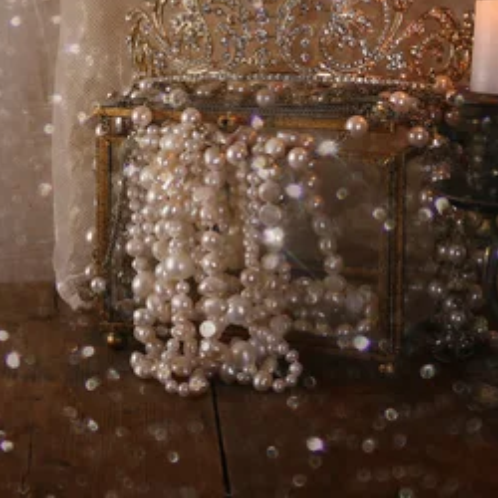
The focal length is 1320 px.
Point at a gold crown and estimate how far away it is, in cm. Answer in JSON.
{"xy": [291, 24], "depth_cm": 58.9}
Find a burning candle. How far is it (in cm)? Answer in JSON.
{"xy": [497, 22], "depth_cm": 50.8}
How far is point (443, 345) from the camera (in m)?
0.568
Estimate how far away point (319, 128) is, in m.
0.550
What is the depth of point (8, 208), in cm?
69.4
